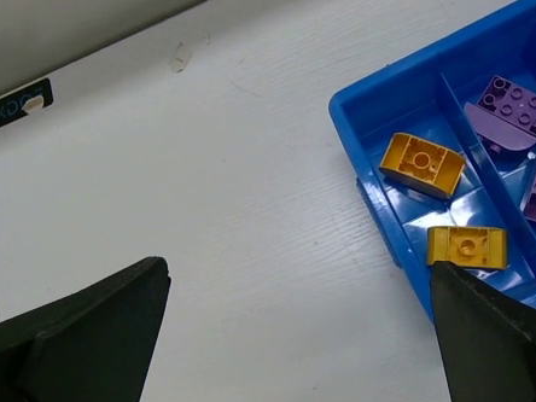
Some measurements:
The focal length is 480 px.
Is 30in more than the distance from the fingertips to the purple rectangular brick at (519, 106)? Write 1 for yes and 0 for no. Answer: 1
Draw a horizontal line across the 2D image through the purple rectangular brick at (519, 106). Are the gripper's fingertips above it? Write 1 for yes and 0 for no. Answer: 0
